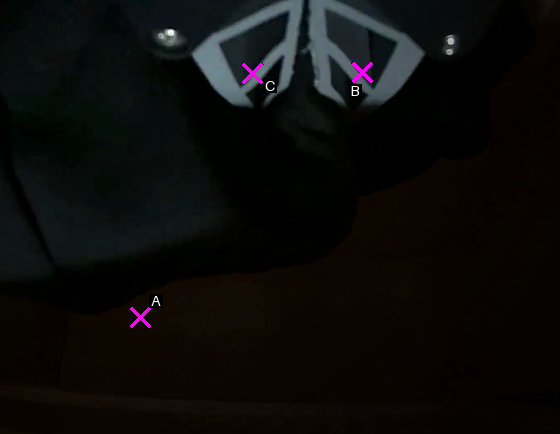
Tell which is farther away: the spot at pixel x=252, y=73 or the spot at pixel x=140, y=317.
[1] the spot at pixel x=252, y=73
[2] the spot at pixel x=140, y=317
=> 2
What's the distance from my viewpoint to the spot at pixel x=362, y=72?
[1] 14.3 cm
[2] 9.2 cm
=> 2
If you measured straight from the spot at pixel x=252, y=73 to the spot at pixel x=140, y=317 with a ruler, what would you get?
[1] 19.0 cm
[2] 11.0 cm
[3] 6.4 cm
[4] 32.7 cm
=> 4
